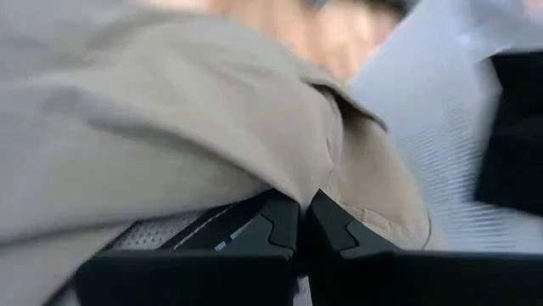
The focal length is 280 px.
From this vantage point, how far off is the spot at [498, 42] in cm?
Maybe 20.8 centimetres.

From this vantage point, how far off is the spot at [156, 158] in cm?
Maybe 12.3 centimetres.

From this vantage point, how far off is the spot at [528, 259] in cm?
Maybe 3.5 centimetres.

From this vantage point, how far off is the spot at [310, 274] in cm?
Maybe 8.6 centimetres.

From this vantage point, how far off is the spot at [241, 288] in cm?
Maybe 3.7 centimetres.

From this vantage point, how far off is the spot at [471, 60] in cm?
Maybe 22.0 centimetres.

How far off is the spot at [316, 206] from whoever took this picture in cm?
Looks like 8.2 centimetres.

Next, the distance between the spot at [310, 274] and the spot at [498, 42]. Answer in cm.
Close to 23.5 centimetres.

